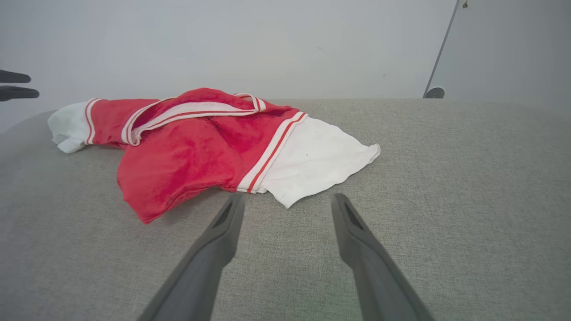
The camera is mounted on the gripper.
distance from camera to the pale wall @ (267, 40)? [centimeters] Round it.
49 cm
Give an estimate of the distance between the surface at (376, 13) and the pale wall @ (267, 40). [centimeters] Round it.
23 cm
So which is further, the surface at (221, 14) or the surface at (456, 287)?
The surface at (221, 14)
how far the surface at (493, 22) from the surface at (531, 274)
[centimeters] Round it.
52 cm
